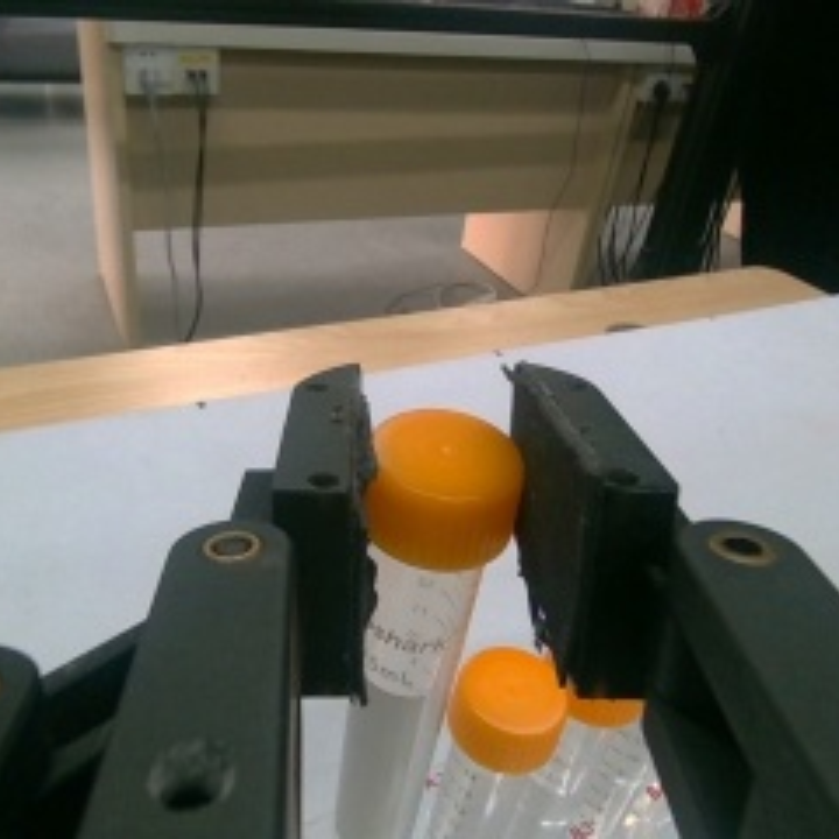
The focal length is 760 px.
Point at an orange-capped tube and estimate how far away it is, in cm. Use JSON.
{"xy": [449, 466], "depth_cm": 10.1}
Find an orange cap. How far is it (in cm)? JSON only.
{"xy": [505, 707], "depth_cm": 13.6}
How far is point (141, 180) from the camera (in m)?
1.502
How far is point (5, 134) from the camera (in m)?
3.294
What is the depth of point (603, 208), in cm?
186.9
